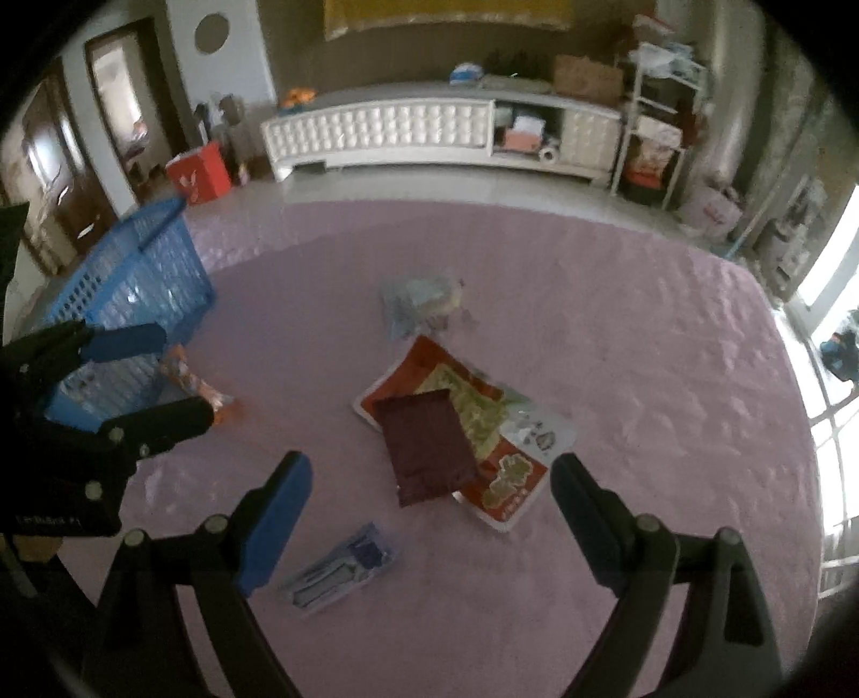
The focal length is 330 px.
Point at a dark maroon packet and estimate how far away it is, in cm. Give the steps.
Position in the image: (426, 449)
Opposite edges: (389, 454), (464, 433)
Span in the image = √((464 − 389)² + (454 − 433)²) = 78 px
Real span ≈ 5.1 cm
Depth = focal length × real span / span in the image = 330 × 5.1 / 78 = 21.6 cm
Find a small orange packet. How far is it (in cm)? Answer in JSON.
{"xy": [193, 380], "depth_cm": 22.6}
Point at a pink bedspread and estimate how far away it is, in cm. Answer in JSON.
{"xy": [617, 333], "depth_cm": 25.9}
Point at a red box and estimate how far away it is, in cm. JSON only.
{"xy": [198, 172], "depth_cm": 127.5}
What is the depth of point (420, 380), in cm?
24.1
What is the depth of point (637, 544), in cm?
6.2
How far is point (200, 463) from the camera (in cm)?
21.0
